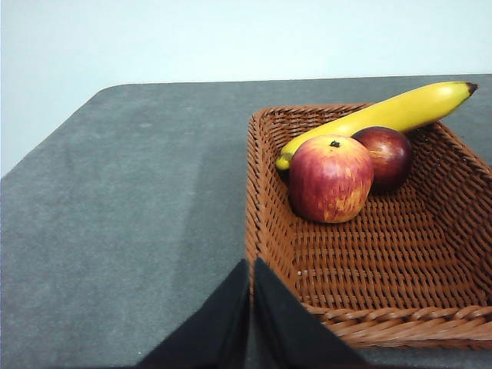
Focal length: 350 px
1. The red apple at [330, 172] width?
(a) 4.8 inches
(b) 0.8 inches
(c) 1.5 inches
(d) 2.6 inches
d
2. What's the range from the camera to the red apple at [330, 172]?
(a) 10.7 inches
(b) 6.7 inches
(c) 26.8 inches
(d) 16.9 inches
a
